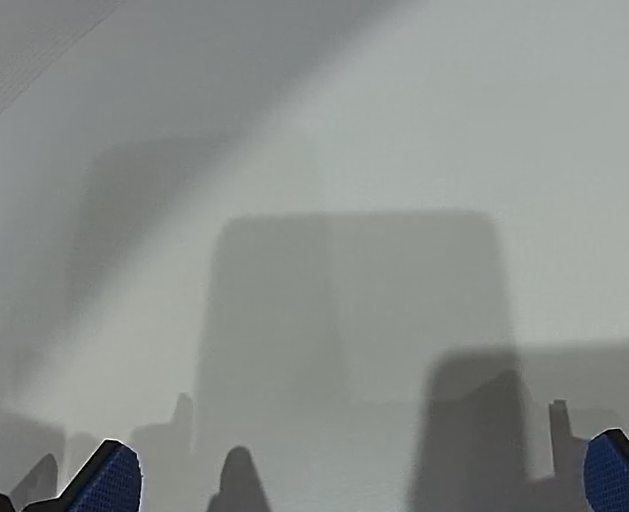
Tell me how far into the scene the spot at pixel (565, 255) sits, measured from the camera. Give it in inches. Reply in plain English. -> It's about 6.1 in away.
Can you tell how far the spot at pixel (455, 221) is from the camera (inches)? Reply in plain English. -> 6.8 in.
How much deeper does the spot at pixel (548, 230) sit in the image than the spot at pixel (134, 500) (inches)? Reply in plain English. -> The spot at pixel (548, 230) sits 2.1 in further back.
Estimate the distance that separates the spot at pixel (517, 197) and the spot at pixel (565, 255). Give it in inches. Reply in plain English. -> About 1.1 in apart.
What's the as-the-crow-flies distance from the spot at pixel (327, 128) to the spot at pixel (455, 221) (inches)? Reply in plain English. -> I'd say 2.8 in.
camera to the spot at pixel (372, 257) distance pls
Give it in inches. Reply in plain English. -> Close to 6.8 in.
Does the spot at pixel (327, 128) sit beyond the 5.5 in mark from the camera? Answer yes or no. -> Yes
